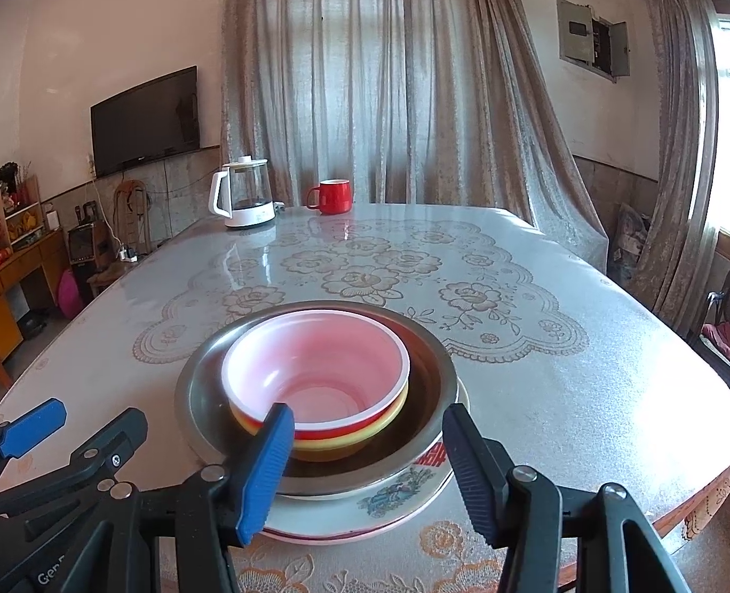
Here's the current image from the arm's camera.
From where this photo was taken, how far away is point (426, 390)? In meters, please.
0.199 metres
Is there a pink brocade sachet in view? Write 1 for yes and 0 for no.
0
